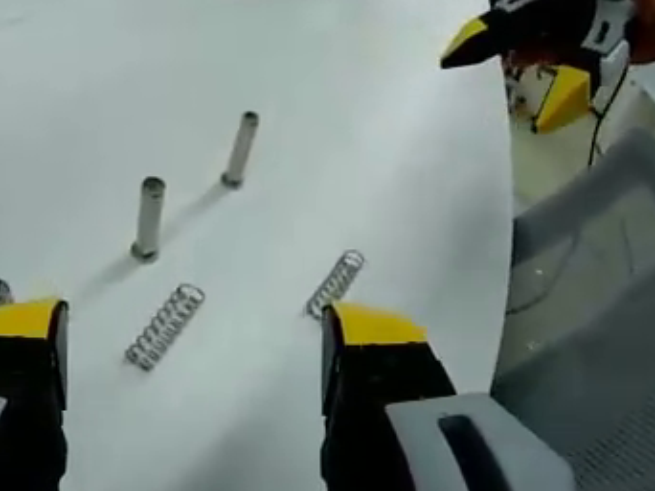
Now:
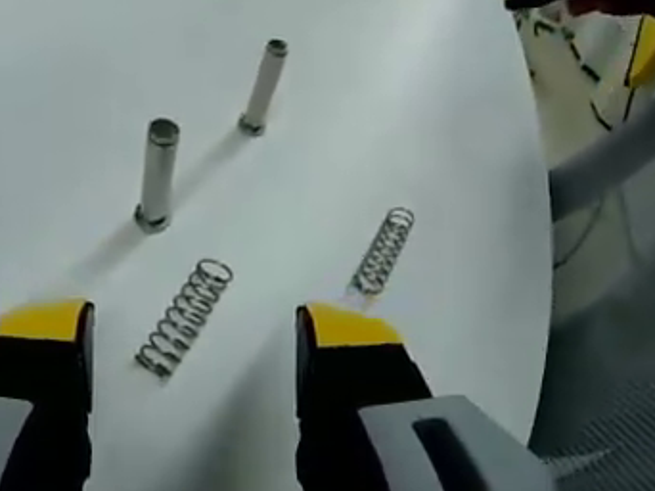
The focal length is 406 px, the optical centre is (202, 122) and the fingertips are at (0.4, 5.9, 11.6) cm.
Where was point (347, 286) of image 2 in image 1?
[302, 311]
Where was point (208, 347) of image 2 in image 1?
[186, 351]
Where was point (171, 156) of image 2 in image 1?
[159, 205]
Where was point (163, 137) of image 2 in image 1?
[154, 190]
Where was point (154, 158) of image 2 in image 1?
[147, 206]
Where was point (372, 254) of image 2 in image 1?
[325, 286]
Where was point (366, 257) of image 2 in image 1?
[320, 289]
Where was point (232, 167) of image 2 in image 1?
[214, 214]
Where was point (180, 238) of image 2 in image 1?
[167, 268]
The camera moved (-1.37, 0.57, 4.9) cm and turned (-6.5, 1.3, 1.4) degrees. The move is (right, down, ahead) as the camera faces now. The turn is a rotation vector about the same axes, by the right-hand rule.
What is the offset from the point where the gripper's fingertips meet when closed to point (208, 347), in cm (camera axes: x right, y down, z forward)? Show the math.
Match in image 1: (186, 351)
Lens distortion: too large to triangulate
Depth by eye ≈ 14.1 cm
Right of the camera ≈ 0.2 cm
Down from the camera ≈ 8.8 cm
Offset = (right, down, depth) - fingertips = (0.2, 8.8, 14.1) - (0.4, 5.9, 11.6) = (-0.2, 2.9, 2.5) cm
Would closing now pinch that exact spot? no
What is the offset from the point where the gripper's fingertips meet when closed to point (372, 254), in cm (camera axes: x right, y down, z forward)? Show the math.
Match in image 1: (325, 286)
Lens distortion: too large to triangulate
Depth by eye ≈ 17.6 cm
Right of the camera ≈ 8.2 cm
Down from the camera ≈ 6.4 cm
Offset = (right, down, depth) - fingertips = (8.2, 6.4, 17.6) - (0.4, 5.9, 11.6) = (7.8, 0.5, 6.0) cm
Would closing now pinch that exact spot? no
